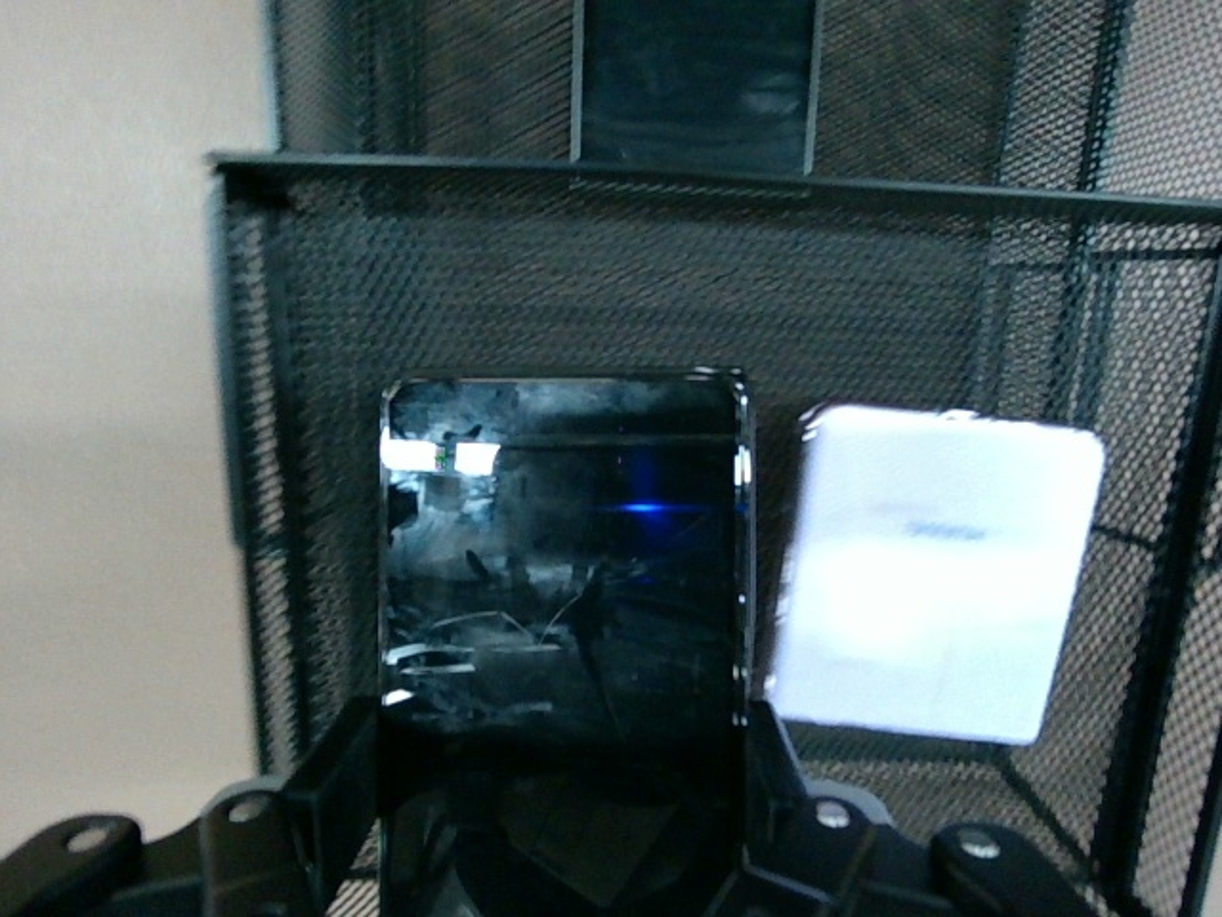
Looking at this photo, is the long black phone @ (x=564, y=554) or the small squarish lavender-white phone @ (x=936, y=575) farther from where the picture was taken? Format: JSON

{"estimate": "small squarish lavender-white phone"}

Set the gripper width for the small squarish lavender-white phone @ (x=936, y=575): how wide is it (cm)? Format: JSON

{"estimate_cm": 7.4}

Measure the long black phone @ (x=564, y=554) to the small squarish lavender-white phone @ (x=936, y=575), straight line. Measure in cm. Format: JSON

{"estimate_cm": 9.9}

